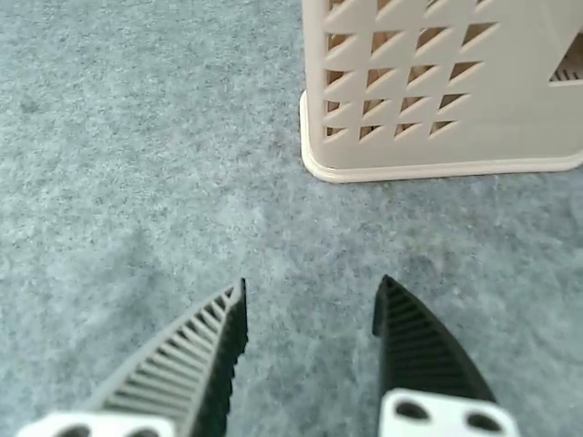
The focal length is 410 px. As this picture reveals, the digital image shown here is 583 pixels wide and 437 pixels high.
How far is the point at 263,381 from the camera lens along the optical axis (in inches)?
6.46

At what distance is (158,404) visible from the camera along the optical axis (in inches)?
3.10

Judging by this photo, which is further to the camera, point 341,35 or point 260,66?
point 260,66

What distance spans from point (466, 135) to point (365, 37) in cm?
7.4

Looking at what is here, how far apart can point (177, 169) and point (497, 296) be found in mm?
165

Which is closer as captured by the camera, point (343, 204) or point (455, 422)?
point (455, 422)

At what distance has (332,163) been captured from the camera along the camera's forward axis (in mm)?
203

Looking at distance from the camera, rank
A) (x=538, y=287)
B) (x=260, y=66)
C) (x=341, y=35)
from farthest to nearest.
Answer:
1. (x=260, y=66)
2. (x=538, y=287)
3. (x=341, y=35)

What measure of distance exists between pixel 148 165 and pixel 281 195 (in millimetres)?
76

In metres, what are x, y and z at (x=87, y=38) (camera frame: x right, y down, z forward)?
(-0.138, -0.124, 0.281)

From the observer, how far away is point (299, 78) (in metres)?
0.247

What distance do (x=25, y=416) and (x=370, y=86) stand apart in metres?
0.189

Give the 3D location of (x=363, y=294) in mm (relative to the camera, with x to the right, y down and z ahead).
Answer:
(32, 32, 179)

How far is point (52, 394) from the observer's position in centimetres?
16.7

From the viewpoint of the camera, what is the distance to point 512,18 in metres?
0.134

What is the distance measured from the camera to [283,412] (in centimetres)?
15.8

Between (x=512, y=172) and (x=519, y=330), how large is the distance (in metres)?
0.079

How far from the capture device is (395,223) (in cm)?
19.5

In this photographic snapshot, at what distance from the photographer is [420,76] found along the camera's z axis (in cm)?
15.5

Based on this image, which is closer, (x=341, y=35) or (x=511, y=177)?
(x=341, y=35)

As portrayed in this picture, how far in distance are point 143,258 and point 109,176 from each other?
0.183 feet

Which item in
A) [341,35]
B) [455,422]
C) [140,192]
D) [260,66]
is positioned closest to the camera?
[455,422]

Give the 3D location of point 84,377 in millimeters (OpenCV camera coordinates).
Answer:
(-85, 65, 170)
